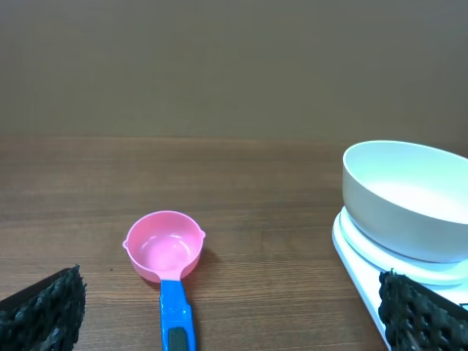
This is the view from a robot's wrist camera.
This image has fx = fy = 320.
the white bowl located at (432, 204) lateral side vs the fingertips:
right
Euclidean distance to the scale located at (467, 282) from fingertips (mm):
311
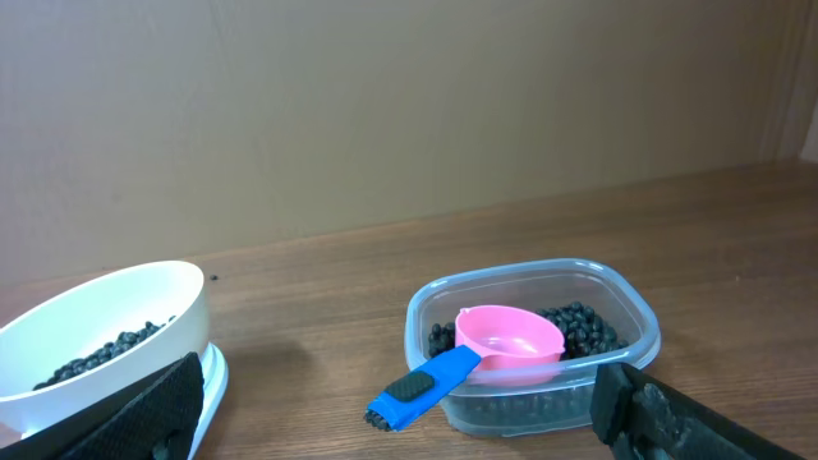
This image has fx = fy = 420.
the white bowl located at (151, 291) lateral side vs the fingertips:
left
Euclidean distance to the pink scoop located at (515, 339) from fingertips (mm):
226
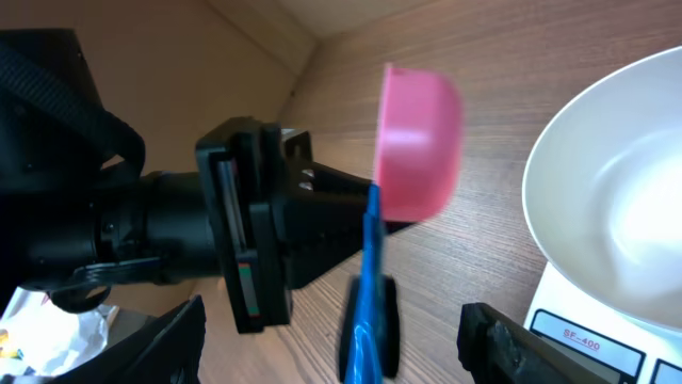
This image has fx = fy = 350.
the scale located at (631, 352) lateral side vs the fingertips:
right
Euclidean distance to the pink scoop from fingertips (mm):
76
